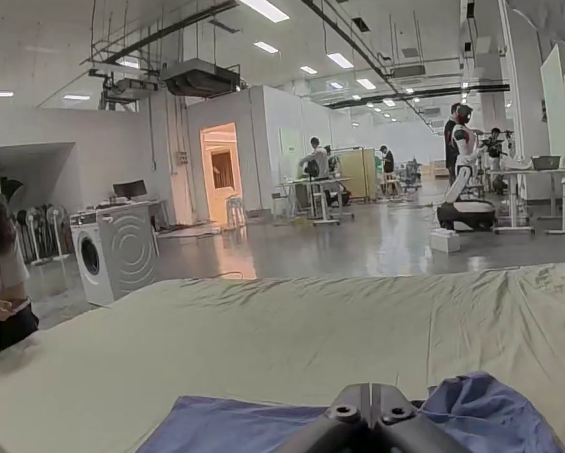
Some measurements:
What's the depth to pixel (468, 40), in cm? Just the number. 631.4
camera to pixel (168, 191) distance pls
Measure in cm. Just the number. 813.0
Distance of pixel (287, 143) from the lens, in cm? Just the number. 785.6
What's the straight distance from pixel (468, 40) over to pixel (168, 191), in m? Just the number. 7.482
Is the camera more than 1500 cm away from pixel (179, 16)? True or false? false
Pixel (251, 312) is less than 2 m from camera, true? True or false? true
